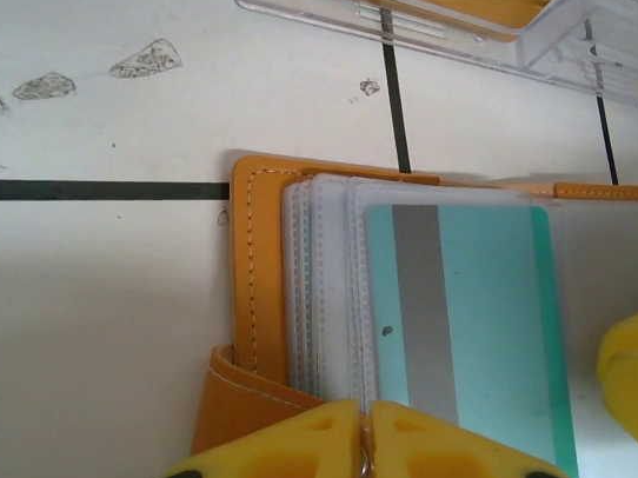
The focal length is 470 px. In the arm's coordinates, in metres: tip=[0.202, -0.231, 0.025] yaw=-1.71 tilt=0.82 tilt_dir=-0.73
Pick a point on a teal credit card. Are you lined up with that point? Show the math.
Teal credit card: at (490, 320)
Going straight down, the gripper lands at: (324, 410)
Offset right in the image ≈ 0.040 m
Offset up in the image ≈ 0.022 m
Image right, in the arm's axes = (cos(yaw), sin(yaw)) = (cos(-1.71), sin(-1.71)) = (-0.139, -0.990)
Image up, in the arm's axes = (-sin(yaw), cos(yaw)) = (0.990, -0.139)
Move = offset right × image right + offset up × image up = 0.040 × (-0.139, -0.990) + 0.022 × (0.990, -0.139) = (0.016, -0.043) m
Target = tip + move = (0.202, -0.231) + (0.016, -0.043) = (0.218, -0.274) m
Distance to move = √(0.016² + (-0.043)²) = 0.046 m
Lined up (within 0.02 m)? 0.046 ≥ 0.02, so no
